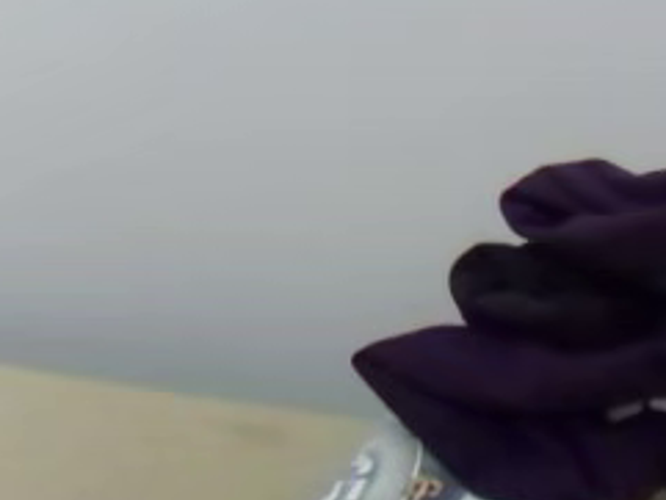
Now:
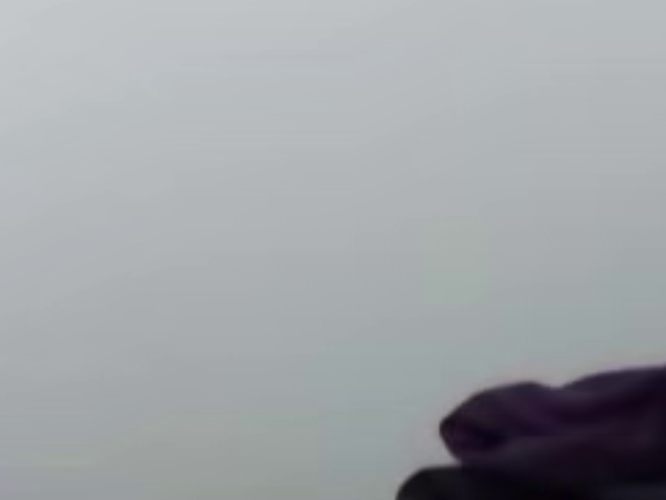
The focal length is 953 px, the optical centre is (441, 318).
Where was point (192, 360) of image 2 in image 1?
[237, 149]
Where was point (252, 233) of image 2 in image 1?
[306, 21]
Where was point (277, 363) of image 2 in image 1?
[325, 155]
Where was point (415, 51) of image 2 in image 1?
out of view
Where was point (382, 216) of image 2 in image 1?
[442, 10]
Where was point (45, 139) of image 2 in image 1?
out of view
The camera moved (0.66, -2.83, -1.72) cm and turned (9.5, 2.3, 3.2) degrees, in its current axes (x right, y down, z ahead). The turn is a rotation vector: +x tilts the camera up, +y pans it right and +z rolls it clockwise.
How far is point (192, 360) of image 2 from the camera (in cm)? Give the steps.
In image 1: (237, 149)
Lens distortion: too large to triangulate
Depth: about 60.2 cm
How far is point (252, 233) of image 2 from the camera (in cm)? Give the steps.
In image 1: (306, 21)
Lens distortion: too large to triangulate
Depth: about 60.3 cm
